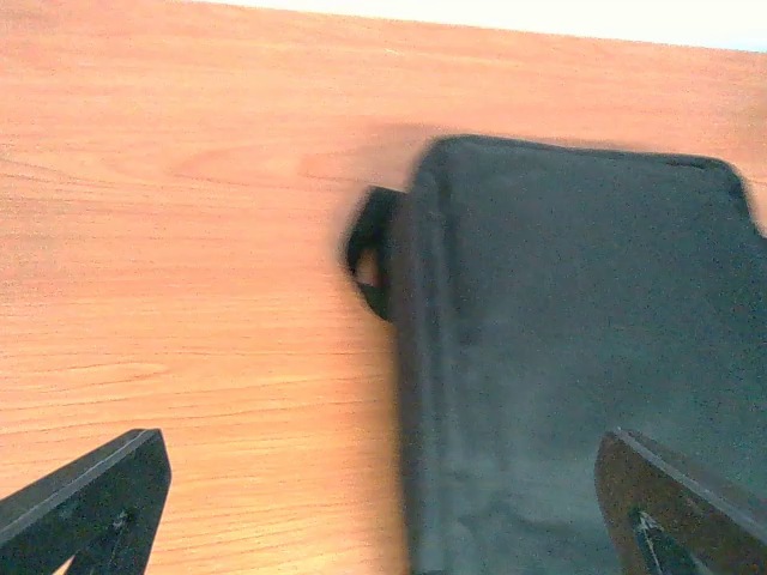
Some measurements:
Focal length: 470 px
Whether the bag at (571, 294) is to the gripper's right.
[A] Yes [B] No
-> [A]
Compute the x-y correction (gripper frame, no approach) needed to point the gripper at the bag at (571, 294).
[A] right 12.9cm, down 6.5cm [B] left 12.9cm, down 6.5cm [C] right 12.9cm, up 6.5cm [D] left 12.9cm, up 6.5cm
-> [A]
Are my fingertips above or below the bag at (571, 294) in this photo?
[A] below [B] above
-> [A]
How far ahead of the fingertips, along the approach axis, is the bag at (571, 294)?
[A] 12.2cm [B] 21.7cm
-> [B]
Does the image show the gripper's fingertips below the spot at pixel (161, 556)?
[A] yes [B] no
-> [B]
